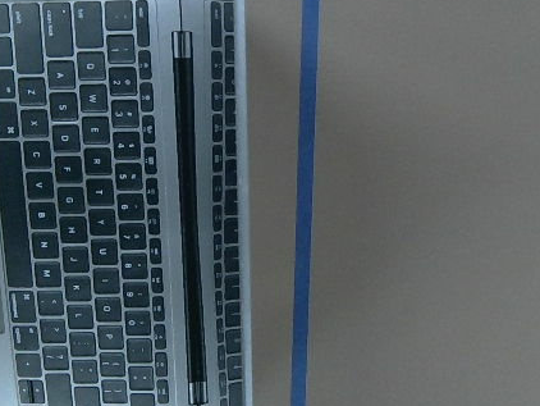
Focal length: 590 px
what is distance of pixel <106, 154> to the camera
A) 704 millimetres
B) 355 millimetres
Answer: B) 355 millimetres
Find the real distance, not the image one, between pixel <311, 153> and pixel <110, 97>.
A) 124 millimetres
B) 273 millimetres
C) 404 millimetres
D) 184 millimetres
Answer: A) 124 millimetres
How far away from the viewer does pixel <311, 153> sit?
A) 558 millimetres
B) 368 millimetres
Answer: B) 368 millimetres
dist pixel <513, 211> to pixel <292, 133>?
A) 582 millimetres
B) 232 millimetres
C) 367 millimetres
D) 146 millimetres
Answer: D) 146 millimetres
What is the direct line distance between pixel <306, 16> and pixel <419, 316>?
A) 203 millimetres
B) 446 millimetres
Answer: A) 203 millimetres
